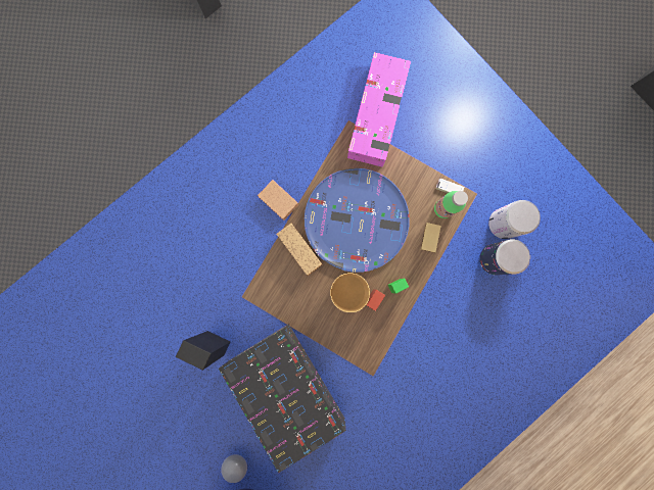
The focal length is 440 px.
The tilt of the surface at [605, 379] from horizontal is 90 degrees.
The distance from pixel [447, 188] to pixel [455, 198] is 13 cm.
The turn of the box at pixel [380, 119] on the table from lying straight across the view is 75 degrees.
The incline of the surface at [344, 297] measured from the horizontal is 0 degrees.
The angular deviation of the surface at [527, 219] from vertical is 90 degrees.
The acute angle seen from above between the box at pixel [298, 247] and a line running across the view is 53 degrees.
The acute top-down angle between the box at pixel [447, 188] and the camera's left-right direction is 21 degrees.
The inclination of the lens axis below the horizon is 85 degrees.
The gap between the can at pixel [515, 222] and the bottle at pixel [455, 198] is 9 cm.
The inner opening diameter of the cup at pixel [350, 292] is 8 cm.
